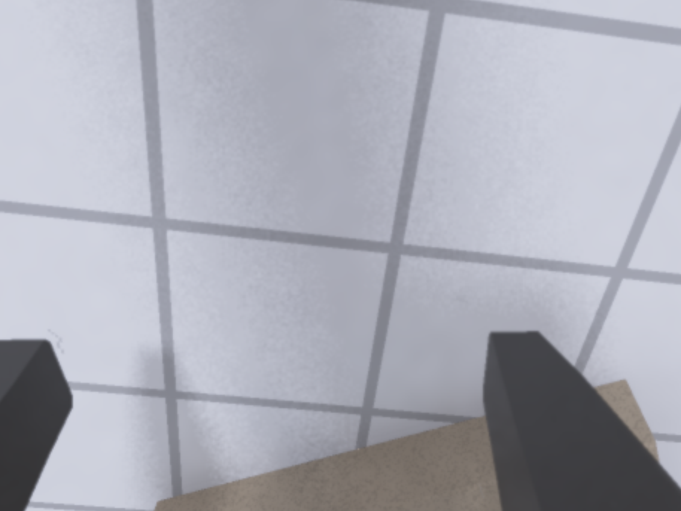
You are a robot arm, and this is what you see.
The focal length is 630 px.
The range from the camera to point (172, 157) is 130 millimeters.
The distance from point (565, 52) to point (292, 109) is 52 millimeters.
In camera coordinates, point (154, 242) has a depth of 141 millimeters.
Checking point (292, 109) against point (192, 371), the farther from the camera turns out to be point (192, 371).
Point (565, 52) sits 115 millimeters from the camera.
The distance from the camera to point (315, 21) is 114 millimeters.
